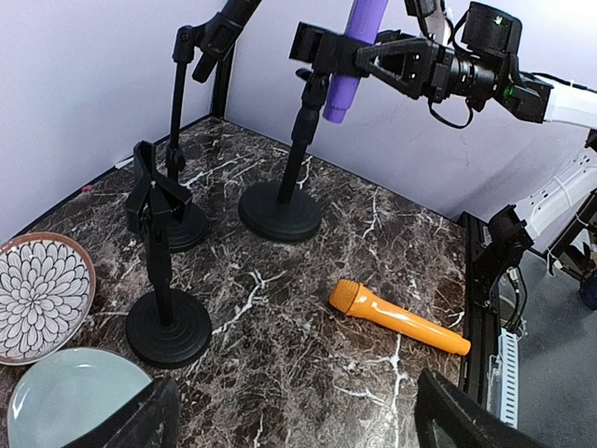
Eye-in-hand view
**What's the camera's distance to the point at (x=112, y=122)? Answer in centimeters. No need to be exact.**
53 centimeters

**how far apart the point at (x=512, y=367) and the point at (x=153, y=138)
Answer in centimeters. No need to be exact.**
85 centimeters

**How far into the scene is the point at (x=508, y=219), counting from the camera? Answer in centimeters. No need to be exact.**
48 centimeters

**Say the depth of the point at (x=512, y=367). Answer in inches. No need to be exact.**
16 inches

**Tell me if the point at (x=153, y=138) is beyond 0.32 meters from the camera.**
yes

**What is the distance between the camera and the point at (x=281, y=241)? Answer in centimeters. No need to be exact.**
52 centimeters

